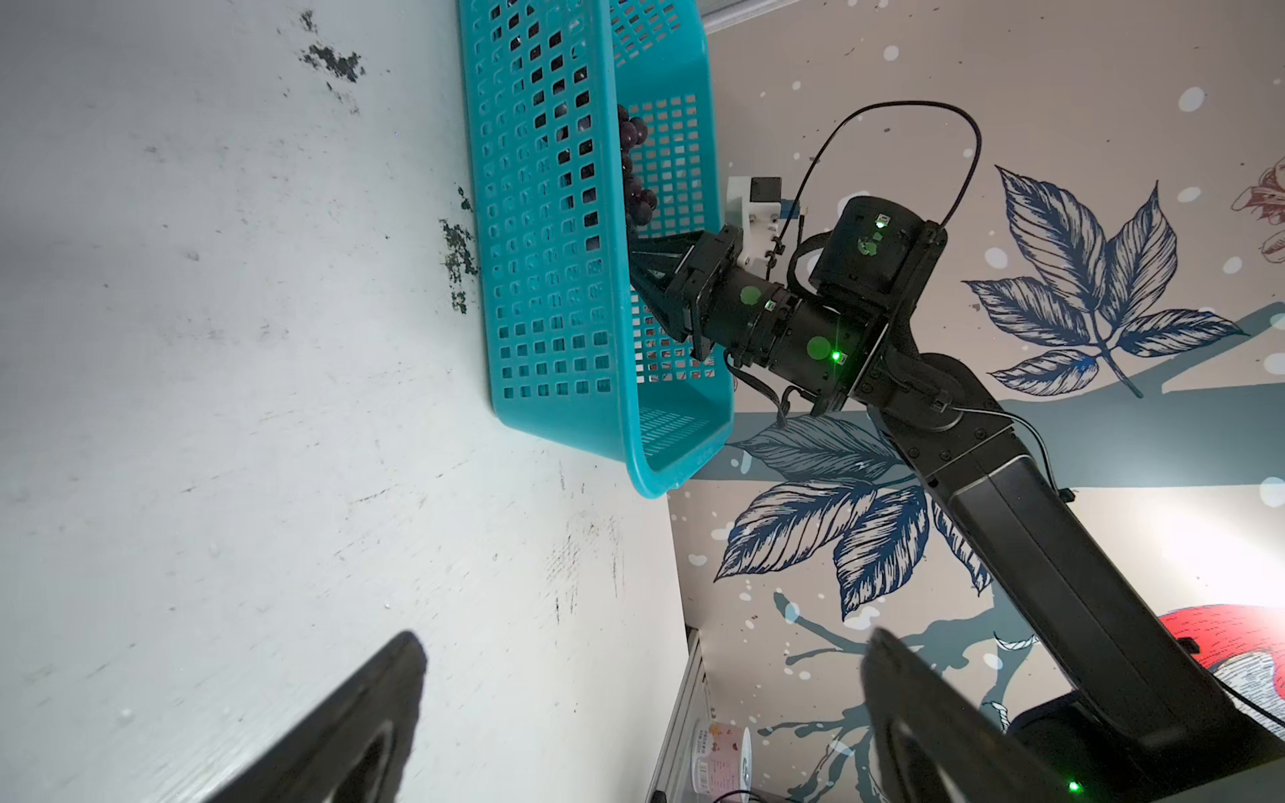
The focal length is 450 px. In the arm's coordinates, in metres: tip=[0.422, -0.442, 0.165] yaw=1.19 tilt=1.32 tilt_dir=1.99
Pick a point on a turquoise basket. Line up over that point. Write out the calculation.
Turquoise basket: pixel (595, 383)
Spot straight below the gripper: (216, 612)
Gap right in the picture ≈ 0.086 m
Gap up in the picture ≈ 0.088 m
Picture right, in the arm's axes = (cos(yaw), sin(yaw)) = (cos(1.19), sin(1.19)) = (0.372, 0.928)
Picture up, in the arm's axes = (-sin(yaw), cos(yaw)) = (-0.928, 0.372)
Move = gap right × picture right + gap up × picture up = 0.086 × (0.372, 0.928) + 0.088 × (-0.928, 0.372) = (-0.050, 0.113) m
New position = tip + move = (0.422, -0.442) + (-0.050, 0.113) = (0.372, -0.329) m
Distance to move = √((-0.050)² + 0.113²) = 0.124 m
Lined up before moving (within 0.02 m)? 0.124 ≥ 0.02, so no
